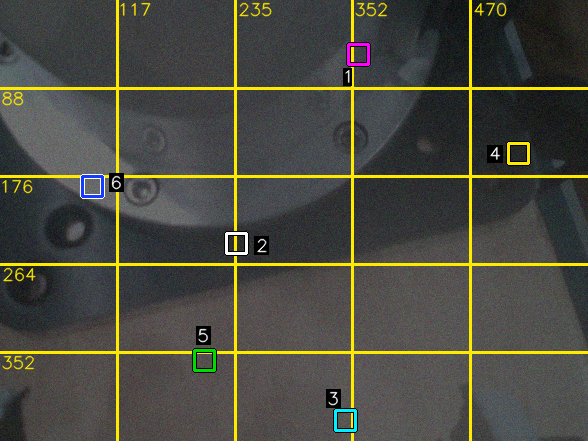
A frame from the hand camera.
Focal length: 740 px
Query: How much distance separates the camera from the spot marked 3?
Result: 7.4 in
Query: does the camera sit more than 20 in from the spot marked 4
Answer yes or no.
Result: No
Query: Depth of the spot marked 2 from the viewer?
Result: 7.6 in
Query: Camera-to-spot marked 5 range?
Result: 7.6 in
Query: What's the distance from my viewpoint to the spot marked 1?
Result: 6.8 in
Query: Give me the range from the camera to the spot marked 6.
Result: 7.3 in
